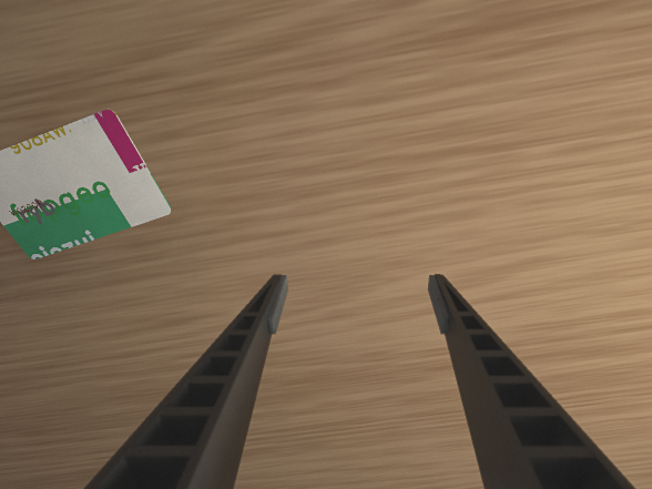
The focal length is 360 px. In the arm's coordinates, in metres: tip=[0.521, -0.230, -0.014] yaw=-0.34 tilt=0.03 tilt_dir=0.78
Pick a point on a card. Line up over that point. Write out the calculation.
Card: at (75, 186)
Where the gripper would land: (356, 214)
Error right in the picture ≈ -0.137 m
Error up in the picture ≈ 0.016 m
Picture right, in the arm's axes = (cos(yaw), sin(yaw)) = (cos(-0.34), sin(-0.34)) = (0.943, -0.333)
Picture up, in the arm's axes = (-sin(yaw), cos(yaw)) = (0.333, 0.943)
Move = error right * picture right + error up * picture up = -0.137 * (0.943, -0.333) + 0.016 * (0.333, 0.943) = (-0.124, 0.061) m
Target = tip + move = (0.521, -0.230) + (-0.124, 0.061) = (0.397, -0.169) m
Length of the move = sqrt((-0.124)^2 + 0.061^2) = 0.138 m
Lined up before the move (within 0.02 m)? 0.138 >= 0.02, so no
